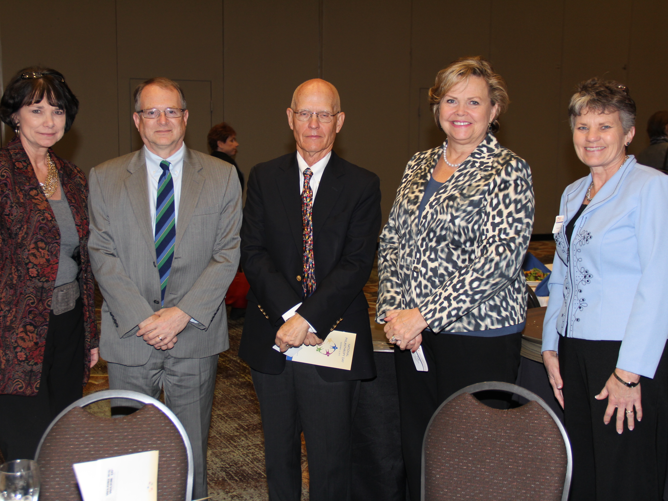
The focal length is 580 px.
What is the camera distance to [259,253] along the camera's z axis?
224 cm

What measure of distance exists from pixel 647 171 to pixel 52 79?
213 cm

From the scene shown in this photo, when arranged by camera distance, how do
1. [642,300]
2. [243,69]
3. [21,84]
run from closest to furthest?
[642,300], [21,84], [243,69]

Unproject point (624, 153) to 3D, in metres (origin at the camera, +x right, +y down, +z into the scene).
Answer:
(0.99, -0.33, 2.00)

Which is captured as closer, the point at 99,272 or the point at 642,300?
the point at 642,300

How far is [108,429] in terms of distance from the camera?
1.52 m

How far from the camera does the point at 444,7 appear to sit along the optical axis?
33.0 ft

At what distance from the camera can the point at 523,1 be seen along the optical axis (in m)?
10.5

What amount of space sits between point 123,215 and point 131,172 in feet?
0.59

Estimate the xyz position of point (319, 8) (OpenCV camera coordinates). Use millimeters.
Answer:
(-242, -3905, 9309)

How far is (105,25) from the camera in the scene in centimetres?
815

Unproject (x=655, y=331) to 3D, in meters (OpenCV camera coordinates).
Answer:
(0.97, 0.24, 1.77)

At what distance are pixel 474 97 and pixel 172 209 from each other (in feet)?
3.94

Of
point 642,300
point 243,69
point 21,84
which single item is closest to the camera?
point 642,300

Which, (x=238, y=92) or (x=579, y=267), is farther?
(x=238, y=92)

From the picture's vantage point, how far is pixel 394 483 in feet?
8.23

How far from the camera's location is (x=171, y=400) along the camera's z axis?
221 cm

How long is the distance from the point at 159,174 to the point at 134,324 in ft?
1.95

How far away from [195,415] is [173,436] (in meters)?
0.70

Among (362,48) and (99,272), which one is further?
(362,48)

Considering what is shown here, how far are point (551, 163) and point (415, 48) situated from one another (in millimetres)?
3483

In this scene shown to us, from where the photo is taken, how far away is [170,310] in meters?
2.16

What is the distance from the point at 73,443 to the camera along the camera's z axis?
1494 millimetres
